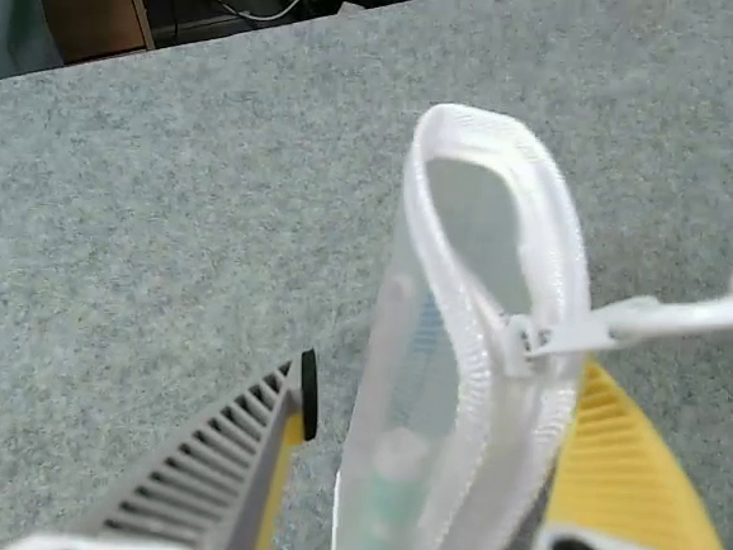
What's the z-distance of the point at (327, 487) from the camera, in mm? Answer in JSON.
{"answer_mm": 310}

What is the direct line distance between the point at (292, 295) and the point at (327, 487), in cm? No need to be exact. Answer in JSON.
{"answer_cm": 12}

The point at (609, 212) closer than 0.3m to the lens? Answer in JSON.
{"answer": false}

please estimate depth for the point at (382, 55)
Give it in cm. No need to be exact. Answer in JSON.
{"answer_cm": 49}

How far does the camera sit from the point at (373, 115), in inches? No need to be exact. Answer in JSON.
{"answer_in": 18}

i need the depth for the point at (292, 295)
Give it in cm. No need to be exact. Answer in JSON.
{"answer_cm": 36}

